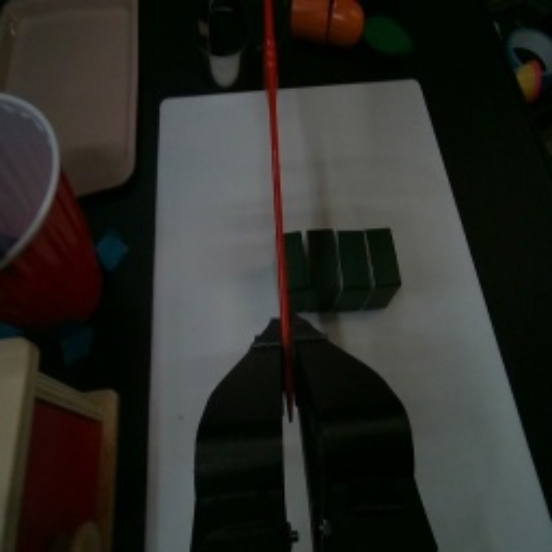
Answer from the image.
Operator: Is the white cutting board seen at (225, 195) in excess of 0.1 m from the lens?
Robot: yes
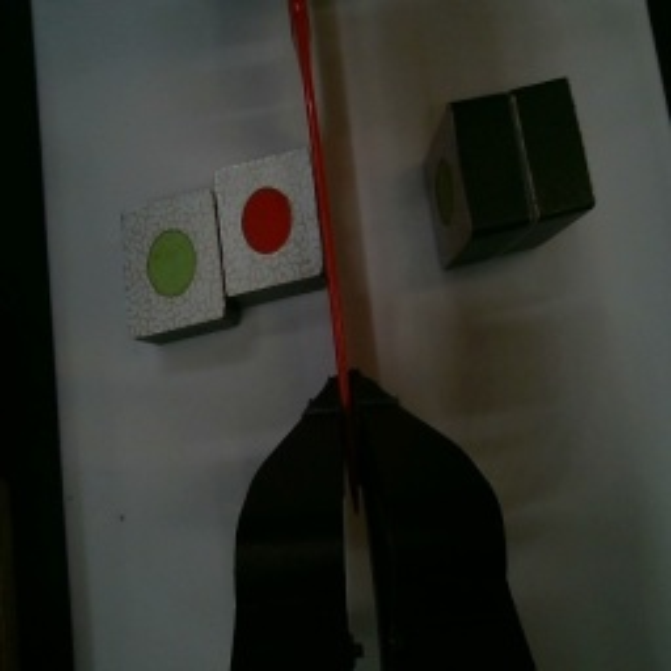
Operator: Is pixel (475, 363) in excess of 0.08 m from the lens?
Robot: yes
